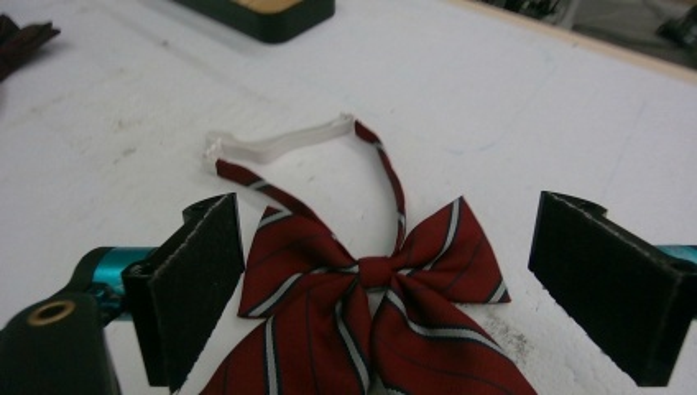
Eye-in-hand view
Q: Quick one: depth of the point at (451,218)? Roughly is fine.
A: 0.19 metres
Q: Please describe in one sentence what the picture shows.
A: A red striped bow tie with a neck strap lies on a white surface between the two open black jaws of a gripper.
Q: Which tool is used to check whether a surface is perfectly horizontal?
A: A spirit level
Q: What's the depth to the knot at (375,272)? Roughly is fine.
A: 0.17 metres
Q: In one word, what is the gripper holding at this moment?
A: Nothing
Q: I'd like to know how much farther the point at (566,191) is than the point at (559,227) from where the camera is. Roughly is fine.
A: 0.13 metres
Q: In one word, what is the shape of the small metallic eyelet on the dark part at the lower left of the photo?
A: Round
